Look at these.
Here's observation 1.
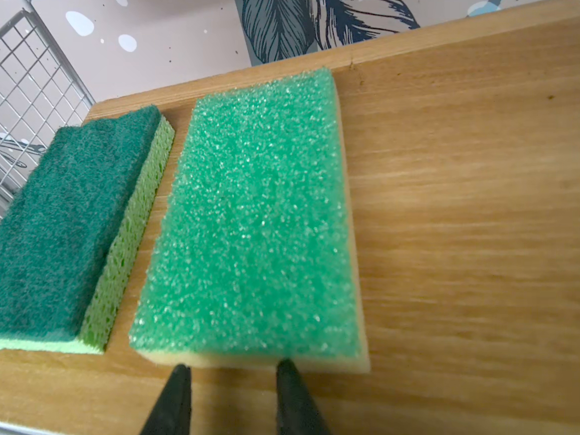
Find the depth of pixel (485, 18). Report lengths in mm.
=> 183 millimetres
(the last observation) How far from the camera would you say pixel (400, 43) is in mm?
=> 187 millimetres
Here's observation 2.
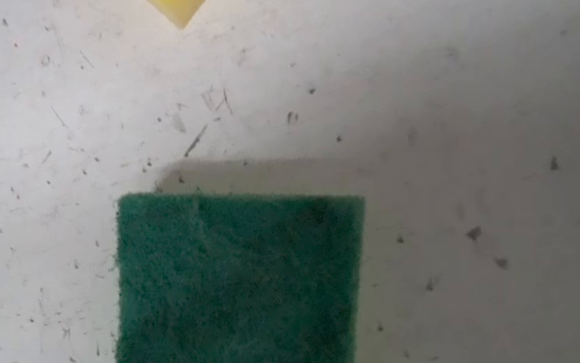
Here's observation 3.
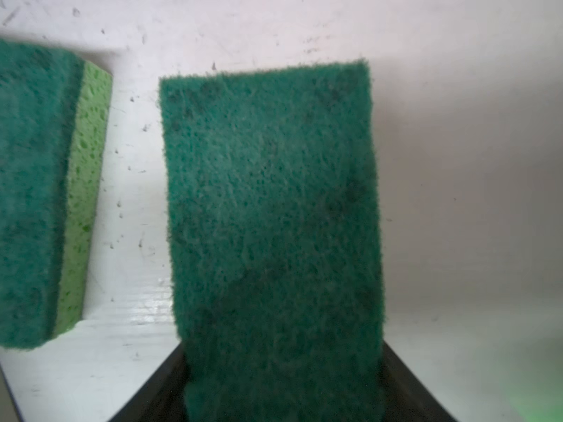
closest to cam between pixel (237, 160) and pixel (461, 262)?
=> pixel (237, 160)
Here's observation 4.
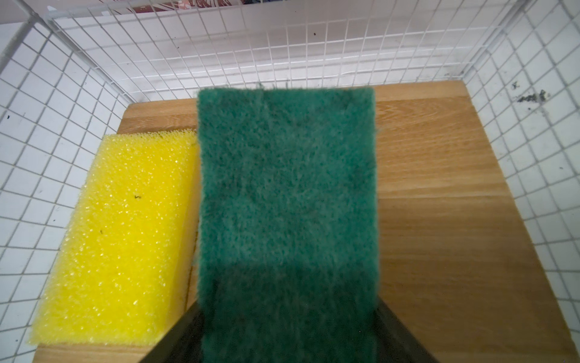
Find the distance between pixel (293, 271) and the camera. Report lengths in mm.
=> 72 millimetres
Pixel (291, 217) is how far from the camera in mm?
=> 73 millimetres
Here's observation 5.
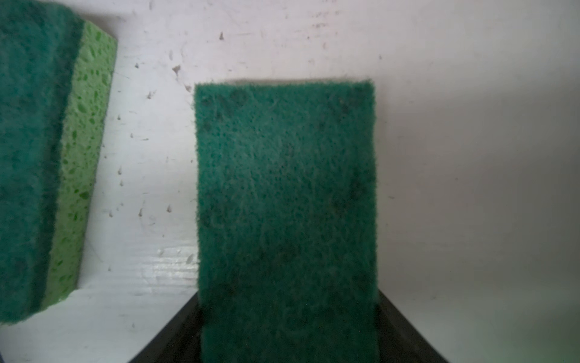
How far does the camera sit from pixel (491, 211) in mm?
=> 96 millimetres
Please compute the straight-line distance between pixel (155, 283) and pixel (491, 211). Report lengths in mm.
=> 162 millimetres
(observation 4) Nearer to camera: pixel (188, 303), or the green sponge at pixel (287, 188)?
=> the green sponge at pixel (287, 188)
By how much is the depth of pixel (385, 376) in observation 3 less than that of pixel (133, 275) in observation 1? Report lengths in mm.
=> 63 millimetres
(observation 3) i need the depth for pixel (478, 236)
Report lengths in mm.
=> 109 millimetres
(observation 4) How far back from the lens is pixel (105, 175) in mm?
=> 132 millimetres
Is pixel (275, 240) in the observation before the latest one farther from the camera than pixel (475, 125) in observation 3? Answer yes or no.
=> no
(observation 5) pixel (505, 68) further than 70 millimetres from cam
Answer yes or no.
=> yes
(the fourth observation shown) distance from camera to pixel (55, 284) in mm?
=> 110 millimetres
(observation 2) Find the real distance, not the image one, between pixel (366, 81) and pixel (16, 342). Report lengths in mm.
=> 144 millimetres
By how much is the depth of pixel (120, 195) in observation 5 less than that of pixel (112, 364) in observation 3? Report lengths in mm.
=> 22 millimetres
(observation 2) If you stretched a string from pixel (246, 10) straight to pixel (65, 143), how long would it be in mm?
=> 75 millimetres
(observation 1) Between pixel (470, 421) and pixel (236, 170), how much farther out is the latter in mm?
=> 32 millimetres
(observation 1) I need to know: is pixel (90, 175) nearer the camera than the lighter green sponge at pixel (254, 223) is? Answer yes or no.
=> no
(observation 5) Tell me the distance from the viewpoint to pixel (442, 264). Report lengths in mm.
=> 97 millimetres
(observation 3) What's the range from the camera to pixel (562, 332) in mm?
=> 110 millimetres
